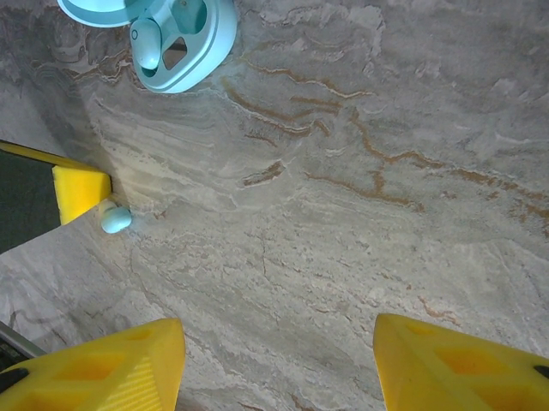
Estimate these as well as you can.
length estimate for the earbud at <146, 38> = 2cm
